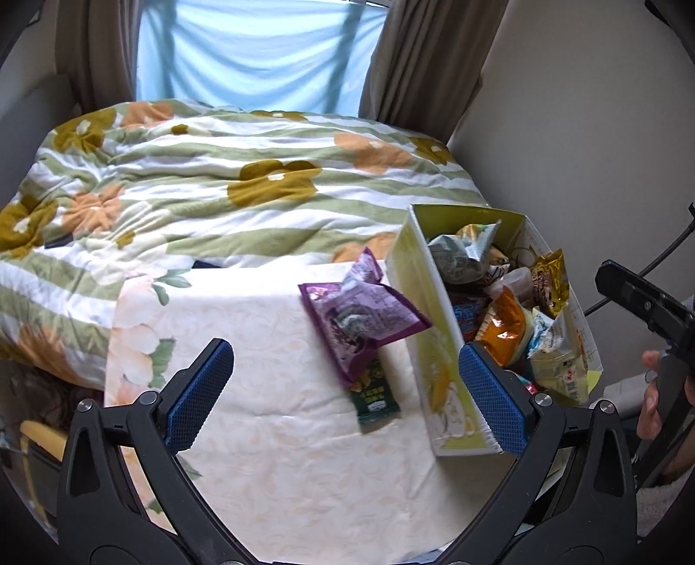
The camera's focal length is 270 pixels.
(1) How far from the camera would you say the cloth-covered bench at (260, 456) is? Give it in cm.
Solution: Close to 22.6 centimeters.
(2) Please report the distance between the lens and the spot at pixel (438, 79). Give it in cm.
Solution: Maybe 110.8 centimeters.
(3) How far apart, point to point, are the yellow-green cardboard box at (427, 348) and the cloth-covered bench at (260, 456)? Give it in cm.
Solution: Roughly 22.8 centimeters.
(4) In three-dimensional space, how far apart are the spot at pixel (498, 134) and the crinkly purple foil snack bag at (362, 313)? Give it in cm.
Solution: Roughly 121.7 centimeters in a straight line.
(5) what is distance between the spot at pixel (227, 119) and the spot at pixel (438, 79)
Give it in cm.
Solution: It comes to 106.9 centimeters.
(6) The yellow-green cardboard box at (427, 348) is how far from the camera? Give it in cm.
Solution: Its depth is about 29.1 centimeters.
